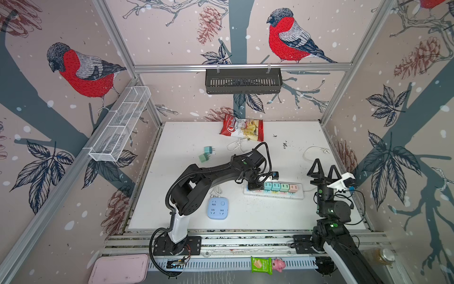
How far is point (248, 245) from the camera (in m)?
0.762
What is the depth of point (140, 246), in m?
0.765
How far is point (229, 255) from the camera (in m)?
0.730
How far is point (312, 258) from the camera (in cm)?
72.4
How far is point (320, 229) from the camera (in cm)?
62.0
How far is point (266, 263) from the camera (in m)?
0.691
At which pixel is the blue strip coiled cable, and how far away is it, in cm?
(214, 193), 88.8 cm
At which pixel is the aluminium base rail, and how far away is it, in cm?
(220, 253), 73.3 cm
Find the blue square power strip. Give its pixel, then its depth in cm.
(217, 208), 82.6 cm
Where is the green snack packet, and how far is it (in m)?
(258, 265), 0.690 m
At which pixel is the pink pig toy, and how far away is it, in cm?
(278, 264), 68.2 cm
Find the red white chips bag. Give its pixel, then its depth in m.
(253, 130), 1.153 m
